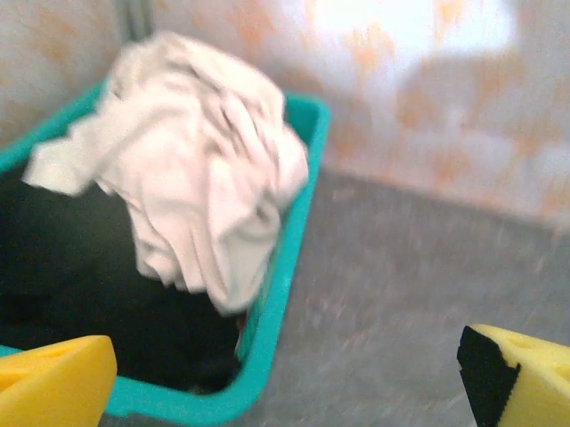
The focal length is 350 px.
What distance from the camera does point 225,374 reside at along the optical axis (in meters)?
0.210

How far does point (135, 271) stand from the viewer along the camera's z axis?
0.897 feet

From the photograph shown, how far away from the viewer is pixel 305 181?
292mm

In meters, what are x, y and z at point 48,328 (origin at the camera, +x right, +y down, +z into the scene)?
(-0.164, 0.081, 0.245)

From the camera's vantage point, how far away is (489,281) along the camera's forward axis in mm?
376

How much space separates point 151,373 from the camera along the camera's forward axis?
0.780 ft

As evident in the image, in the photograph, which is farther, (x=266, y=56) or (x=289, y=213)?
(x=266, y=56)

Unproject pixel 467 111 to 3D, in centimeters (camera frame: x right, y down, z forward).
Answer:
(22.2, -12.2, 41.3)

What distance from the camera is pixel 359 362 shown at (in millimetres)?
302

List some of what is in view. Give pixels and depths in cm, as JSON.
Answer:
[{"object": "teal basket", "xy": [287, 258], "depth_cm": 24.2}, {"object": "crumpled cream t-shirt", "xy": [197, 169], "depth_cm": 28.4}]

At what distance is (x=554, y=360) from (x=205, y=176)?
241mm

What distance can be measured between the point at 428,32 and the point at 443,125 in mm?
113

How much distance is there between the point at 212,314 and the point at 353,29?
1.106 ft

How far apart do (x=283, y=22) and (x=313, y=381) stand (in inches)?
15.03

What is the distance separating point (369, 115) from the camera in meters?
0.451

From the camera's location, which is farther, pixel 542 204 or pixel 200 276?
pixel 542 204

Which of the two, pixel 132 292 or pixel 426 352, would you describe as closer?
pixel 132 292

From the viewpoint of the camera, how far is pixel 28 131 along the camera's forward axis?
0.350 m
